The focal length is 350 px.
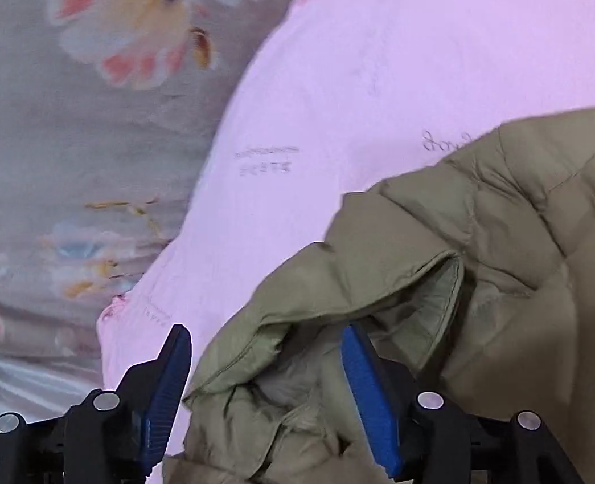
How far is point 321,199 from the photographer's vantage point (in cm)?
25.6

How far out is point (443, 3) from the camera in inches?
6.77

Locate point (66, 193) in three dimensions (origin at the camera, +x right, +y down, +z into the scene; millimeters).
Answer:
(-345, -75, 444)

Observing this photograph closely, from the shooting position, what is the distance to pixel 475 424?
0.074 m

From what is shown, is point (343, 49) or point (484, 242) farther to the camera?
point (343, 49)

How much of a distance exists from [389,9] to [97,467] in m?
0.291

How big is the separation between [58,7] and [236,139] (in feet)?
0.859

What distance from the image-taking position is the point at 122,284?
2.230 ft

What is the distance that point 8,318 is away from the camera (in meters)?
0.585

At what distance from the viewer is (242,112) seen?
379mm

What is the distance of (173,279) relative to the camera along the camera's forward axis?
536mm

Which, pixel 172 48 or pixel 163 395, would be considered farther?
pixel 172 48

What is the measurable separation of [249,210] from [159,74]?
8.25 inches

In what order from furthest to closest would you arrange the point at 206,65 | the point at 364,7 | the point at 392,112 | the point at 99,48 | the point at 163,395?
the point at 206,65 → the point at 99,48 → the point at 364,7 → the point at 392,112 → the point at 163,395

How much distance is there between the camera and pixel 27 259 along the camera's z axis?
51.4 cm

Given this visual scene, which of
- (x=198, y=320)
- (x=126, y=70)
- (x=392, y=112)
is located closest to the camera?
(x=392, y=112)

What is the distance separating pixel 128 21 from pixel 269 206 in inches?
10.38

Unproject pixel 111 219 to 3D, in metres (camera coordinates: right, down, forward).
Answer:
(-0.305, -0.039, 0.524)

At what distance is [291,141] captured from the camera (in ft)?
0.972

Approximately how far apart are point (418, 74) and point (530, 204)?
12.2cm

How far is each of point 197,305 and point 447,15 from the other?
42.3 centimetres

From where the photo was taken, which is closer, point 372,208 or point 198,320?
point 372,208

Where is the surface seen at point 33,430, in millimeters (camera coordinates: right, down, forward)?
(-66, 49, 62)
